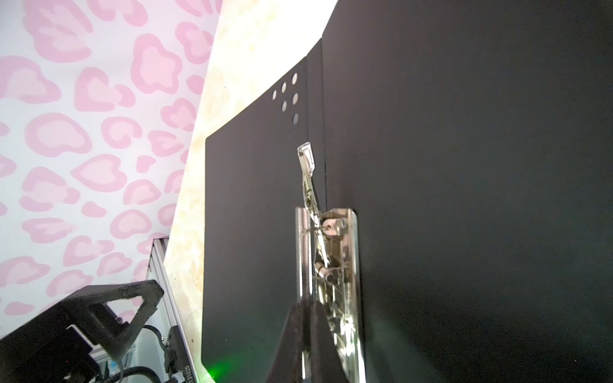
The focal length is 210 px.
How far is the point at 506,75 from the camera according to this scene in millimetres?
72

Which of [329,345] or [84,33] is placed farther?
[84,33]

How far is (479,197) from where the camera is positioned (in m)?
0.075

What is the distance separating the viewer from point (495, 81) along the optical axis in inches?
2.91

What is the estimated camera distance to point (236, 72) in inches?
11.25

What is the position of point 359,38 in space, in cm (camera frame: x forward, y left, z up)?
(13.0, -3.3, 8.7)

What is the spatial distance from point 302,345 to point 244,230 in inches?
6.76

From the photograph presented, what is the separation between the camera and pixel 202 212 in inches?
13.17

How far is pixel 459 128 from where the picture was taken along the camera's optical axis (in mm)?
82

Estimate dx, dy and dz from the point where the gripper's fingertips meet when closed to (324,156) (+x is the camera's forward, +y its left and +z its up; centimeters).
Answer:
(5.4, -1.4, 7.3)

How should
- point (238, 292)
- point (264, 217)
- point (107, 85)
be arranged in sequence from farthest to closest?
point (107, 85), point (238, 292), point (264, 217)

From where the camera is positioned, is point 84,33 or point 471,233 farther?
point 84,33

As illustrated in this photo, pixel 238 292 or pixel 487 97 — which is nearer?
pixel 487 97

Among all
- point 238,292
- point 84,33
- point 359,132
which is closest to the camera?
point 359,132

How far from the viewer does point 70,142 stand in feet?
1.173

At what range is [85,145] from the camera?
0.372 m

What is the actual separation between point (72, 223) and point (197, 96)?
32.7cm

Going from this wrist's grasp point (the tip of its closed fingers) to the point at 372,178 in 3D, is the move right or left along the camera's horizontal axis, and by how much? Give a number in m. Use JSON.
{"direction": "right", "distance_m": 0.037}

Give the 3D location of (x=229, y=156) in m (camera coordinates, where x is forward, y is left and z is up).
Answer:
(0.269, 0.095, 0.041)

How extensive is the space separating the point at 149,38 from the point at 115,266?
0.451m

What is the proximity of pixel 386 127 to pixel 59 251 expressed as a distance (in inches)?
24.13

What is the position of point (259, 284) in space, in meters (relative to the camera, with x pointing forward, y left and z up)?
(0.201, 0.042, -0.081)

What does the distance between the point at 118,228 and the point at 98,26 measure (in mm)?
346

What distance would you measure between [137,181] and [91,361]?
346mm

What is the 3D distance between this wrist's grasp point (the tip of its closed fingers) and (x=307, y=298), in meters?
0.007

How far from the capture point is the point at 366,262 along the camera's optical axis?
117mm

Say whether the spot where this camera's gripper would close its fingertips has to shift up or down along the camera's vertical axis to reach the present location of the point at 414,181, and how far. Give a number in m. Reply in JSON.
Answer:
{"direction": "up", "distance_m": 0.055}
